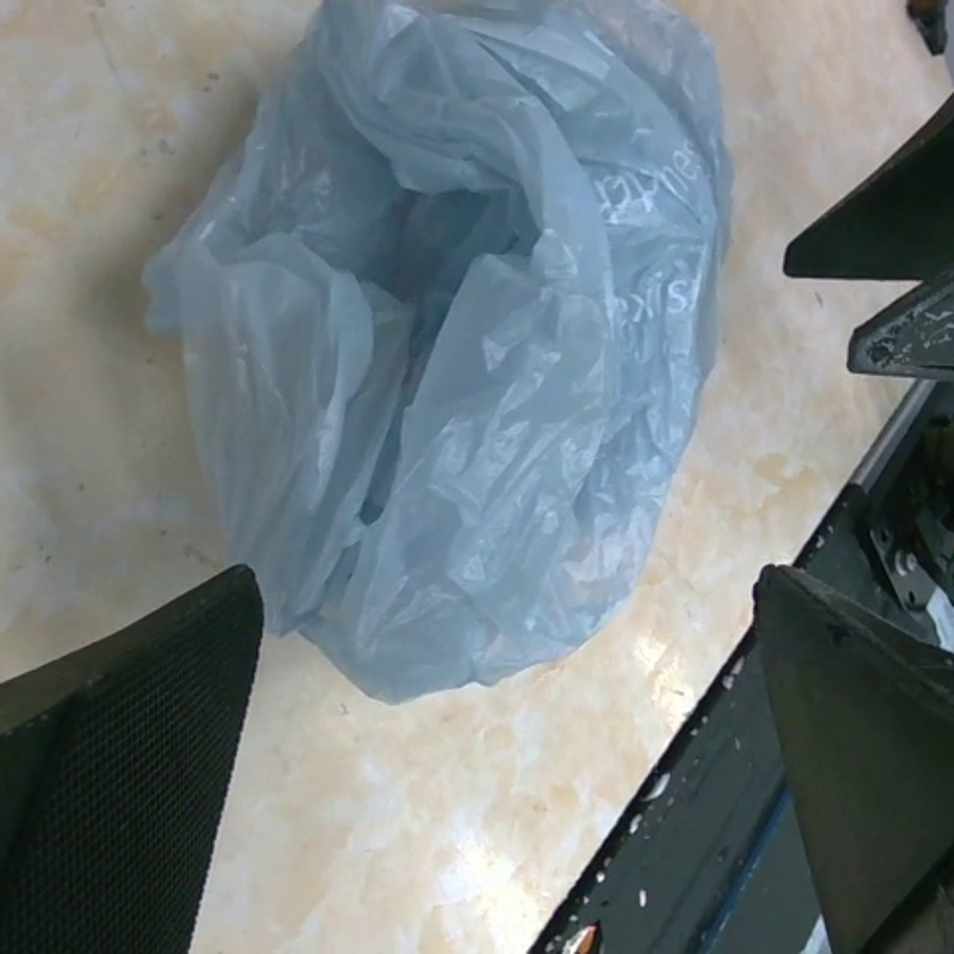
the trash bag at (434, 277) horizontal side vs hand ... Left
forward reach from the jaw tips to the trash bag ... 79 millimetres
